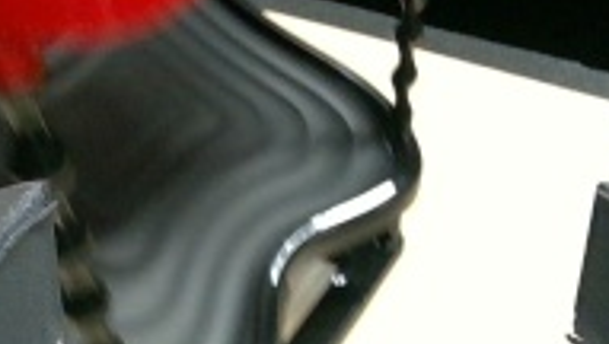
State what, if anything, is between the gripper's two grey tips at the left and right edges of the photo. Part of a glossy dark curved object
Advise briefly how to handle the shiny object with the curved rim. Grip the rim gently; avoid scratching it
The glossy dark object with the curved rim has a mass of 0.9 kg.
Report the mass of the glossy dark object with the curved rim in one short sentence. The glossy dark object has a mass of 0.9 kg.
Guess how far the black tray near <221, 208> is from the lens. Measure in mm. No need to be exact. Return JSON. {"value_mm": 368}
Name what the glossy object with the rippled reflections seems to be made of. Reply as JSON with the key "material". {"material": "smooth plastic or coated metal"}
